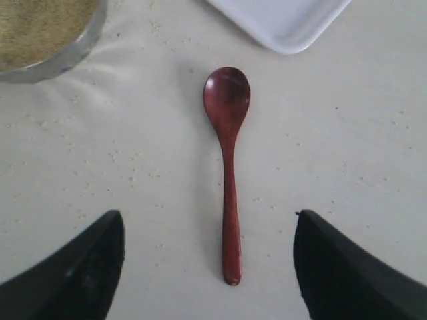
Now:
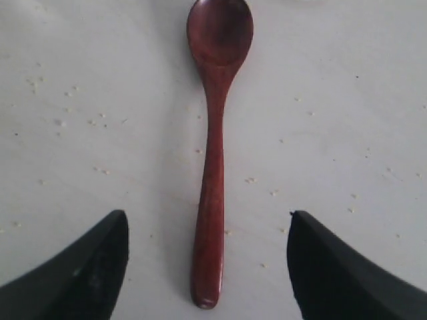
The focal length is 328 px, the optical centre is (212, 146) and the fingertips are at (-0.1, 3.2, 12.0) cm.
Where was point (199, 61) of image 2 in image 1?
[213, 122]
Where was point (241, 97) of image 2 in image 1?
[246, 140]
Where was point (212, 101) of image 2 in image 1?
[225, 148]
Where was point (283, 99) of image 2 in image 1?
[278, 136]
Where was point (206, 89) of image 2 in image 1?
[220, 140]
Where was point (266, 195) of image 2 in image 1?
[268, 209]
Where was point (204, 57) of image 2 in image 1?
[216, 119]
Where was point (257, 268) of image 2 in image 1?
[265, 258]
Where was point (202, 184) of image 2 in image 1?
[223, 206]
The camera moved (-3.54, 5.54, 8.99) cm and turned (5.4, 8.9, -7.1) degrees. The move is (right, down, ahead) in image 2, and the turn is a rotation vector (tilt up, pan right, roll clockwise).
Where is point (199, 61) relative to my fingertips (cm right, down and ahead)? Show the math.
In image 1: (213, 122)
Lens distortion: small
With the camera's turn undone = (213, 122) rotated by (-5.4, -8.9, 7.1) degrees = (163, 150)
Disparity in y = 150 - 61 = 89 px
Pixels from centre = 150 - 146 = 4 px
Depth = (focal length · move down - pixels from centre · move ahead) / disparity = (328 · 5.54 - 4 · 8.99) / 89 = (1817.12 - 35.96) / 89 = 1781.16 / 89 = 20.0 cm
Right of the camera = (x - centre x) · depth / focal length = (199 - 212) · 20.0 / 328 = -0.8 cm
Down from the camera = (y - centre y) · depth / focal length = (61 - 146) · 20.0 / 328 = -5.2 cm
From the fingertips = (right, down, depth) - fingertips = (-0.8, -5.2, 20.0) - (-0.1, 3.2, 12.0) = (-0.7, -8.4, 8.0) cm
Would the fingertips close on that exact spot? no
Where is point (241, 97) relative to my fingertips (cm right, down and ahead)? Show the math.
In image 1: (246, 140)
Lens distortion: small
With the camera's turn undone = (246, 140) rotated by (-5.4, -8.9, 7.1) degrees = (194, 172)
Disparity in y = 172 - 97 = 75 px
Pixels from centre = 172 - 146 = 26 px
Depth = (focal length · move down - pixels from centre · move ahead) / disparity = (328 · 5.54 - 26 · 8.99) / 75 = (1817.12 - 233.74) / 75 = 1583.38 / 75 = 21.1 cm
Right of the camera = (x - centre x) · depth / focal length = (241 - 212) · 21.1 / 328 = 1.9 cm
Down from the camera = (y - centre y) · depth / focal length = (97 - 146) · 21.1 / 328 = -3.2 cm
From the fingertips = (right, down, depth) - fingertips = (1.9, -3.2, 21.1) - (-0.1, 3.2, 12.0) = (2.0, -6.4, 9.1) cm
Would the fingertips close on that exact spot? no
